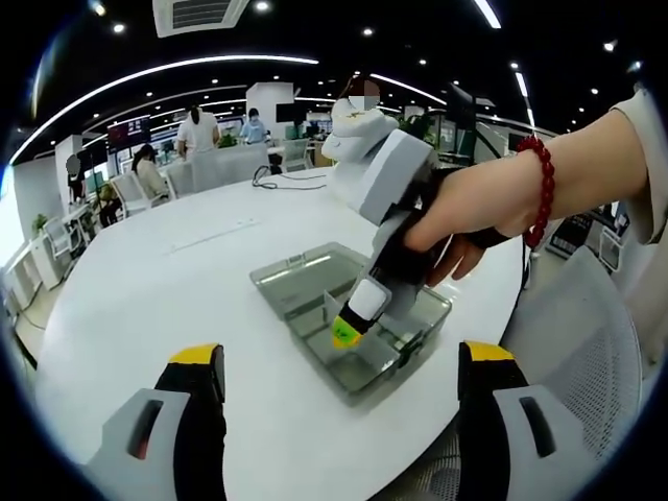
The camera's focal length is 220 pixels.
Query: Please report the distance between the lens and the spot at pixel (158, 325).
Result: 0.235m
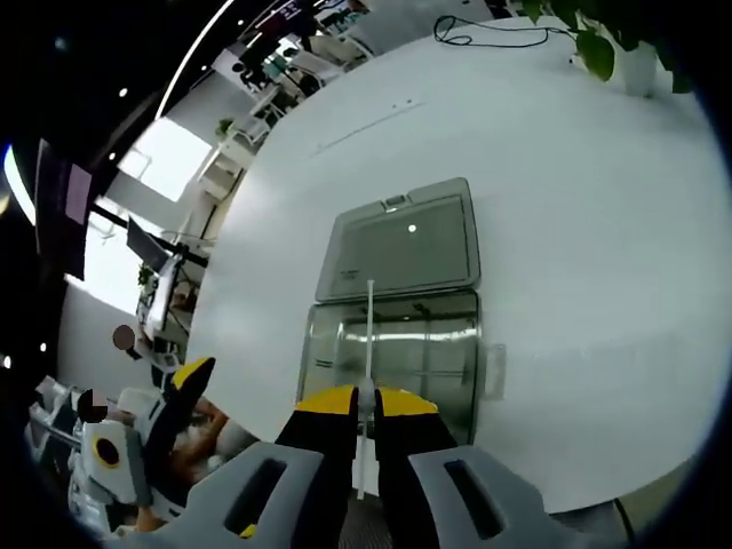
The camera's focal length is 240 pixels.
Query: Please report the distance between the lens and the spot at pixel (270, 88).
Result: 2.793m
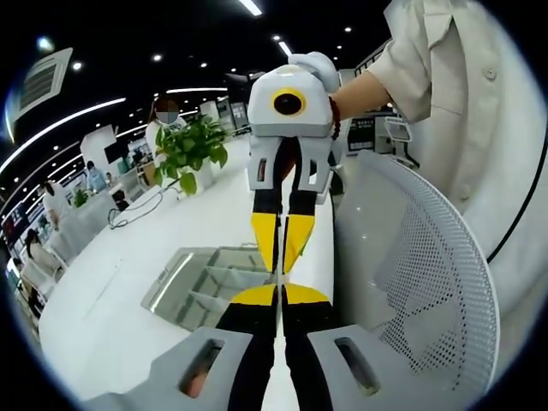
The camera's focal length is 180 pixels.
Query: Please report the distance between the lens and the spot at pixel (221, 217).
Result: 0.492m
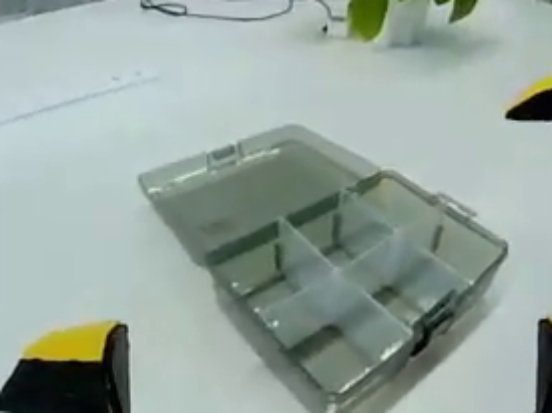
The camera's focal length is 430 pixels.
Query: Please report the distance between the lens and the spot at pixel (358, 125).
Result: 0.471m
